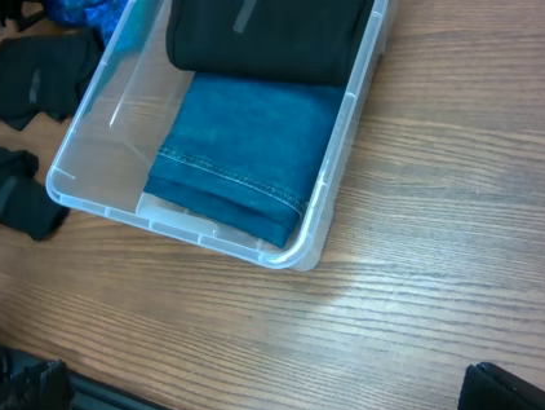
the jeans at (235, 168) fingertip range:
14 inches
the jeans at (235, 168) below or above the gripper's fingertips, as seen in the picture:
above
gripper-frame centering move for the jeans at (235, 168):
1 inch to the left, then 2 inches down
